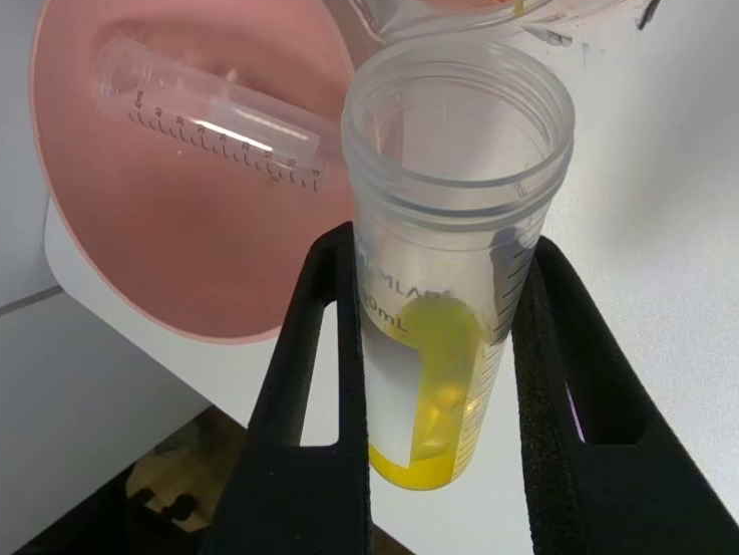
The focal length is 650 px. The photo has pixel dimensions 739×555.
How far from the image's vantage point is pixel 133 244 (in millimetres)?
275

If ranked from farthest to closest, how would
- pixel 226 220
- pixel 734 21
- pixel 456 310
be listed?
pixel 226 220, pixel 734 21, pixel 456 310

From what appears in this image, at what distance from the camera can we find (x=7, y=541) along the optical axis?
616mm

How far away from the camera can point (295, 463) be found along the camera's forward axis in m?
0.078

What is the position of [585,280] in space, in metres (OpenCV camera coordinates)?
(0.086, 0.001, 0.255)

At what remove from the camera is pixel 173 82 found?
25.2 cm

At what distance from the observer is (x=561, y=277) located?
108mm

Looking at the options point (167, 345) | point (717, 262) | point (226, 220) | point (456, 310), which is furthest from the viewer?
point (167, 345)

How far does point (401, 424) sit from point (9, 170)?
0.299 metres

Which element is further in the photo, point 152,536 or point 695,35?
point 152,536

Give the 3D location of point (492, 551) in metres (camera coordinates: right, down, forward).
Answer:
(0.062, 0.136, 0.322)

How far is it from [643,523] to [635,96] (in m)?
0.191

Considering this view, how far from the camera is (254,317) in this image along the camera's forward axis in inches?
9.94

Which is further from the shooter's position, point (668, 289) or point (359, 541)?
point (668, 289)

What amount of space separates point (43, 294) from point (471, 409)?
14.45 inches

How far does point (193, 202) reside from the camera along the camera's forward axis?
29.3 cm

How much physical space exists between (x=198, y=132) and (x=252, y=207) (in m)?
0.053

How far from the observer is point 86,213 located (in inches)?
10.55

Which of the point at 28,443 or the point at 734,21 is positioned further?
the point at 28,443

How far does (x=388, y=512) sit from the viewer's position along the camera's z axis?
0.346 metres

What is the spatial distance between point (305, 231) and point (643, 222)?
0.139m

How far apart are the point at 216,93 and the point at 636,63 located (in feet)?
0.511

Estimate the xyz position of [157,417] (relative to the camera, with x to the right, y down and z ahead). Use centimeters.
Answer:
(-25.2, 16.6, 77.6)
